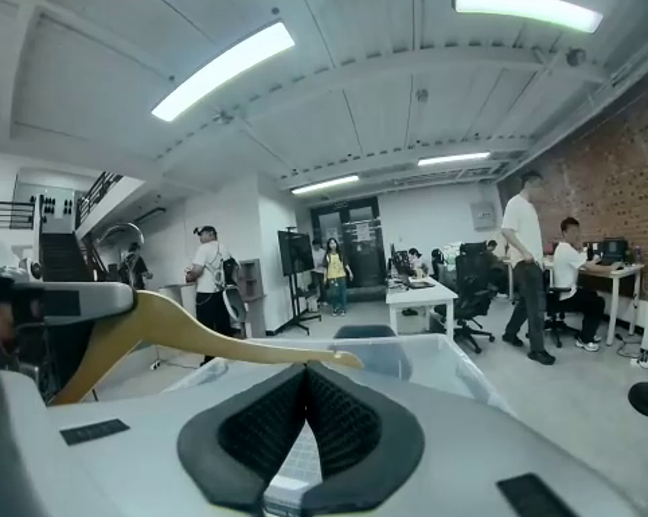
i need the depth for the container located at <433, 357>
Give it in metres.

About 0.483 m from the camera.

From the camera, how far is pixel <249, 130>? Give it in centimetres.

Looks like 216.8 cm.

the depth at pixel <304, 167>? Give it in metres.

About 3.441 m.

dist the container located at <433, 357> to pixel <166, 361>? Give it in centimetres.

Approximately 307.6 cm.

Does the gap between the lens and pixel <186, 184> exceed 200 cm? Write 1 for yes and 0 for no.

1

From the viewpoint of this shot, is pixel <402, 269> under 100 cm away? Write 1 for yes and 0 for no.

0

